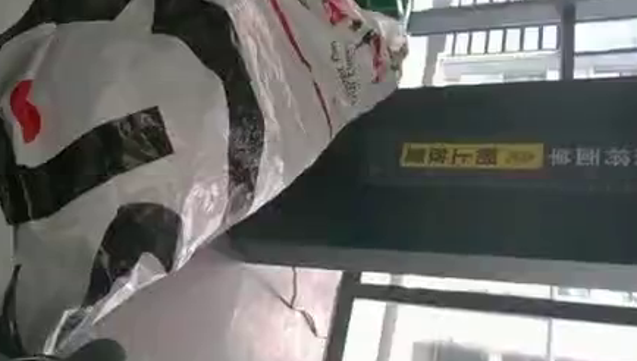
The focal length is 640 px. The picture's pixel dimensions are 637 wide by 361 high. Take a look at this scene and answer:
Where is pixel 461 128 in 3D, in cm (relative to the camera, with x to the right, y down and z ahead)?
(9.5, -3.5, 46.6)

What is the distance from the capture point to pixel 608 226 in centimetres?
41.1

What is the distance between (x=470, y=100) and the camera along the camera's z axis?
0.476 meters

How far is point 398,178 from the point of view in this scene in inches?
18.04

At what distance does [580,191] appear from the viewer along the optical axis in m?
0.425

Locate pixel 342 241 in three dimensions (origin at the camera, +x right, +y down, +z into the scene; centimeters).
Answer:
(1.5, 4.2, 44.2)

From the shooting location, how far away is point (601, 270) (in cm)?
40.4

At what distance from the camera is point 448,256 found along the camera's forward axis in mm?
424

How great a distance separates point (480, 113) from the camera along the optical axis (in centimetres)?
46.9

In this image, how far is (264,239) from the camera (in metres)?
0.458

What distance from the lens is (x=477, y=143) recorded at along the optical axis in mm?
457

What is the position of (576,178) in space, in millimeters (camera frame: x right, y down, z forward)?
(156, 0, 430)
